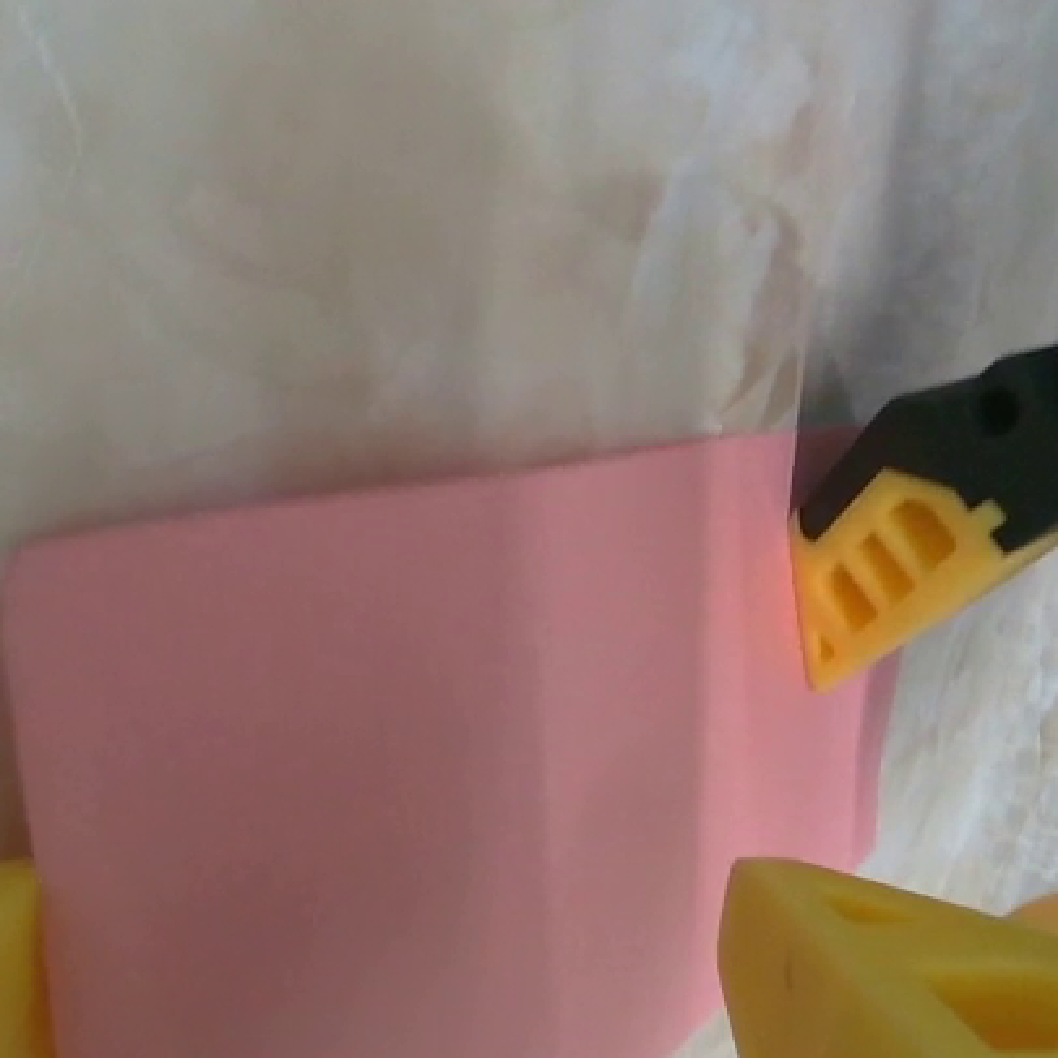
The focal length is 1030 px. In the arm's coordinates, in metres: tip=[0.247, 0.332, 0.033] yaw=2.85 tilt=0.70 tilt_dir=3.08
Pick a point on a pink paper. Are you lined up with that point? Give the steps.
Pink paper: at (405, 775)
Going straight down, the gripper lands at: (259, 793)
Offset right in the image ≈ 0.020 m
Offset up in the image ≈ -0.005 m
Image right, in the arm's axes = (cos(yaw), sin(yaw)) = (cos(2.85), sin(2.85)) = (-0.958, 0.287)
Image up, in the arm's axes = (-sin(yaw), cos(yaw)) = (-0.287, -0.958)
Move = offset right · image right + offset up · image up = 0.020 · (-0.958, 0.287) + (-0.005) · (-0.287, -0.958) = (-0.018, 0.011) m
Goal = tip + move = (0.247, 0.332) + (-0.018, 0.011) = (0.229, 0.343) m
Distance to move = √((-0.018)² + 0.011²) = 0.021 m
Lined up (within 0.02 m)? 0.021 ≥ 0.02, so no
